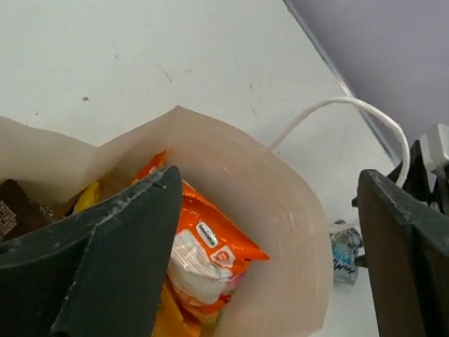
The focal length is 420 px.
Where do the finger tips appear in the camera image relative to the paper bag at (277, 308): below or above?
Above.

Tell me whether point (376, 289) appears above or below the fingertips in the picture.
Below.

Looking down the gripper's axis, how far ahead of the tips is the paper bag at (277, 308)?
1.4 centimetres.

